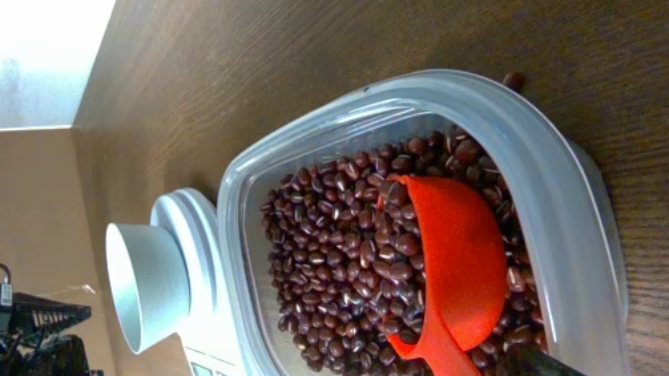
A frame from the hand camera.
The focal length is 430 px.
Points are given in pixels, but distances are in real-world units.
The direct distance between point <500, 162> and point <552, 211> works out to 14 mm.
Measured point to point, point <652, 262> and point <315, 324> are 125 mm apart.
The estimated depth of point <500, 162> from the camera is 93 mm.
